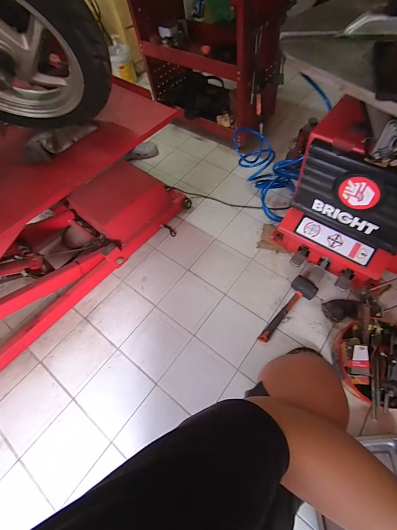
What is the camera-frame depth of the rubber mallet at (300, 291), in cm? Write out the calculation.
Opposite edges: (310, 280), (261, 342)
True span parallel to the image plane ≈ 29.1 cm
Apparent span = √((310 − 261)² + (342 − 280)²) = 79 px
Focal length ≈ 240 px
Depth = focal length × true span / apparent span = 240 × 29.1 / 79 = 88.4 cm
